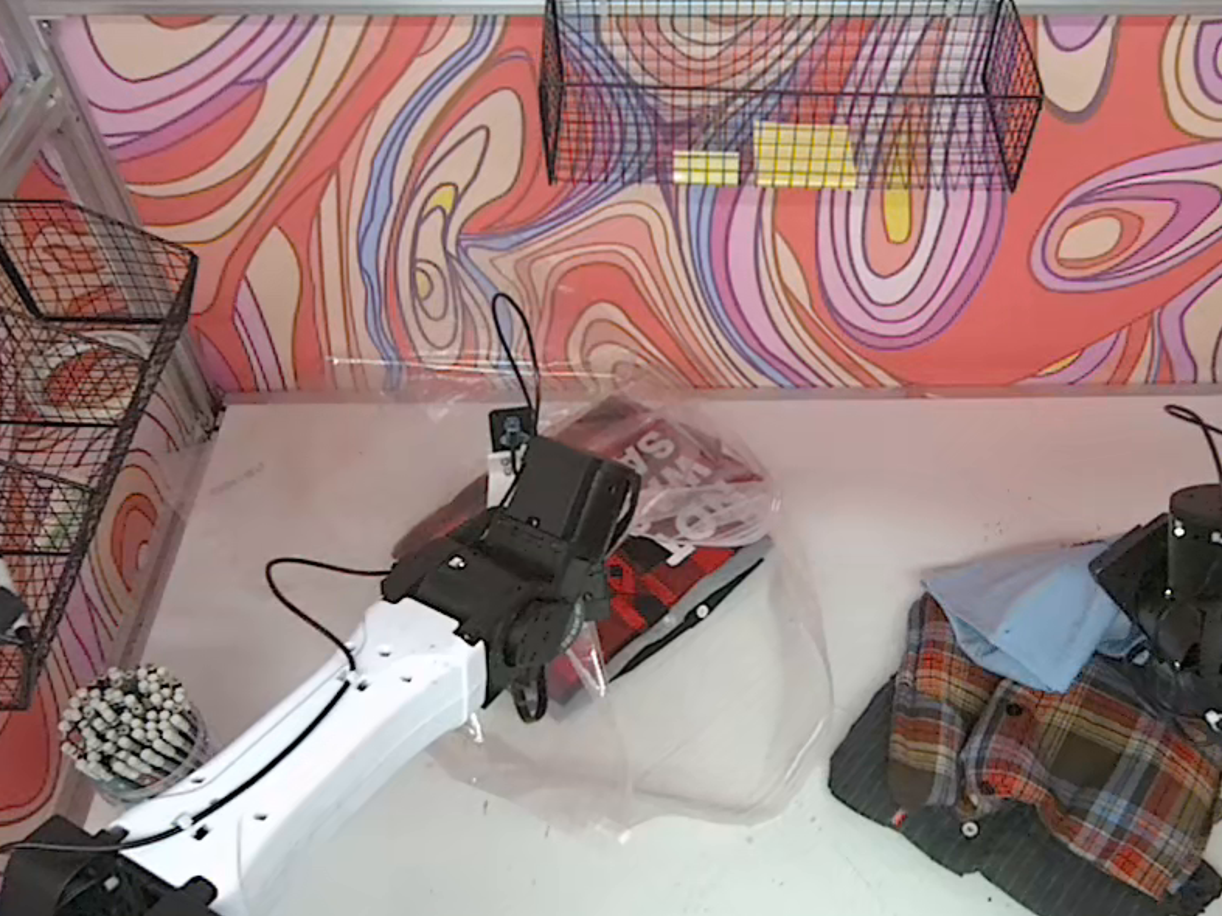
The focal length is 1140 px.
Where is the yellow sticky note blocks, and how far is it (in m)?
(798, 156), 0.840 m
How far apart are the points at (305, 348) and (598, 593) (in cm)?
61.5
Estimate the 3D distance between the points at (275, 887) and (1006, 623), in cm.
60.7
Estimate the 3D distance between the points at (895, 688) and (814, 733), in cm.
7.7
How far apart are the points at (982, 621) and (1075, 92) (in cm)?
48.5
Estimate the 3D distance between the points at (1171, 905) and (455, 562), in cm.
60.3
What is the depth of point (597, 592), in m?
0.770
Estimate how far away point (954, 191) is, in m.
1.103
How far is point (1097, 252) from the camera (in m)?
1.140
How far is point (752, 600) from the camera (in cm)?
106.3
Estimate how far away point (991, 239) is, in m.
1.138
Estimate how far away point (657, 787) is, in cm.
95.0
